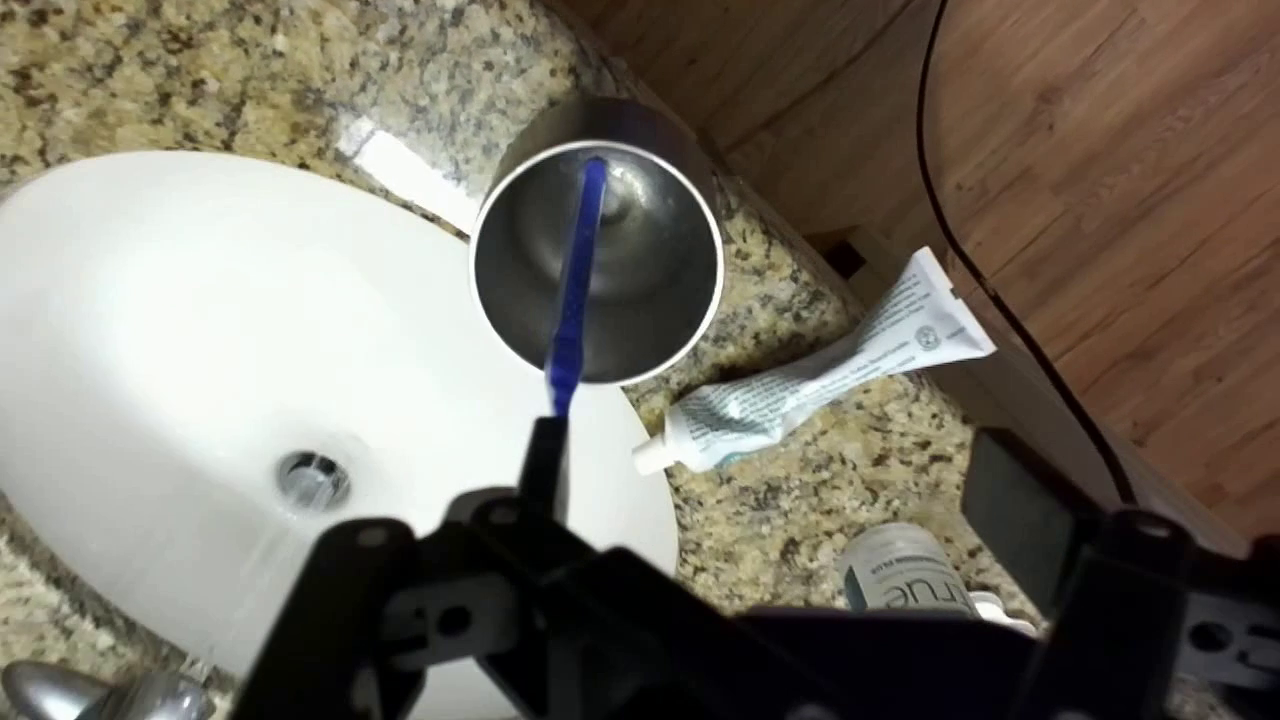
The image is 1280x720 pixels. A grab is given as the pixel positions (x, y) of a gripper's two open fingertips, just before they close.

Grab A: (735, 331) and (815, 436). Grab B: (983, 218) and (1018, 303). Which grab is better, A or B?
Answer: A

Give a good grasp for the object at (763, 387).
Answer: [[764, 341], [812, 423]]

